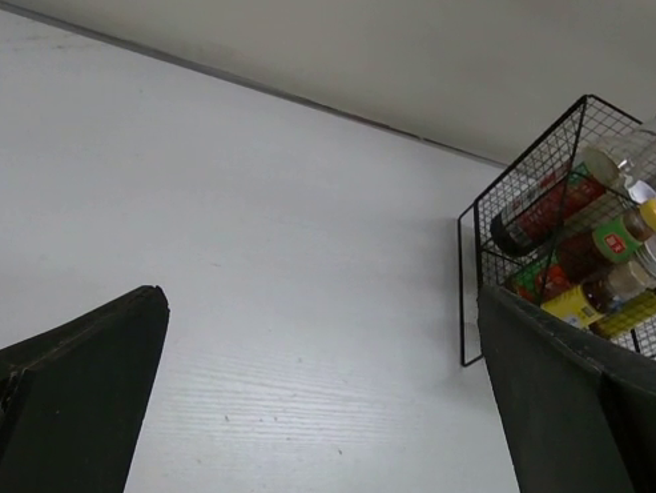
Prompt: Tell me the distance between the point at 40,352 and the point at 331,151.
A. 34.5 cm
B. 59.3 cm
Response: B

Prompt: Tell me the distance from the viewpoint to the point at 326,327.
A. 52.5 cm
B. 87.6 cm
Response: A

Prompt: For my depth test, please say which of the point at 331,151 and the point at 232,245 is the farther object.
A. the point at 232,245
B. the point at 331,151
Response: B

